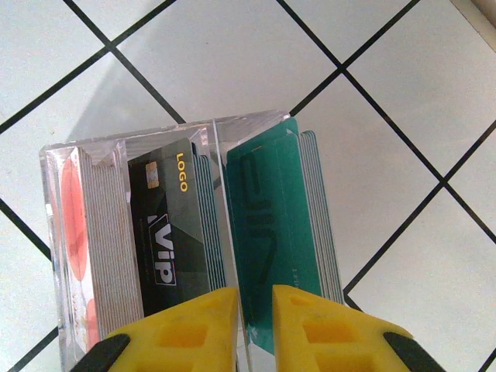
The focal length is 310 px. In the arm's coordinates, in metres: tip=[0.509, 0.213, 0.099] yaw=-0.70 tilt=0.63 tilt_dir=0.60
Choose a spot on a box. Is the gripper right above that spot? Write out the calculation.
Box: at (53, 201)
Spot straight below the gripper: (240, 286)
Offset right in the image ~ -0.092 m
Offset up in the image ~ 0.040 m
Image right, in the arm's axes = (cos(yaw), sin(yaw)) = (cos(-0.70), sin(-0.70)) = (0.765, -0.644)
Image up, in the arm's axes = (-sin(yaw), cos(yaw)) = (0.644, 0.765)
Move = offset right * image right + offset up * image up = -0.092 * (0.765, -0.644) + 0.040 * (0.644, 0.765) = (-0.045, 0.090) m
Goal = tip + move = (0.509, 0.213) + (-0.045, 0.090) = (0.464, 0.303) m
Distance to move = sqrt((-0.045)**2 + 0.090**2) = 0.101 m
Lined up (within 0.02 m)? 0.101 >= 0.02, so no
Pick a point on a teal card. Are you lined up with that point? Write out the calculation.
Teal card: at (267, 225)
Spot straight below the gripper: (240, 286)
Offset right in the image ~ 0.008 m
Offset up in the image ~ 0.024 m
Image right, in the arm's axes = (cos(yaw), sin(yaw)) = (cos(-0.70), sin(-0.70)) = (0.765, -0.644)
Image up, in the arm's axes = (-sin(yaw), cos(yaw)) = (0.644, 0.765)
Move = offset right * image right + offset up * image up = 0.008 * (0.765, -0.644) + 0.024 * (0.644, 0.765) = (0.022, 0.013) m
Goal = tip + move = (0.509, 0.213) + (0.022, 0.013) = (0.531, 0.226) m
Distance to move = sqrt(0.022**2 + 0.013**2) = 0.026 m
Lined up (within 0.02 m)? 0.026 >= 0.02, so no
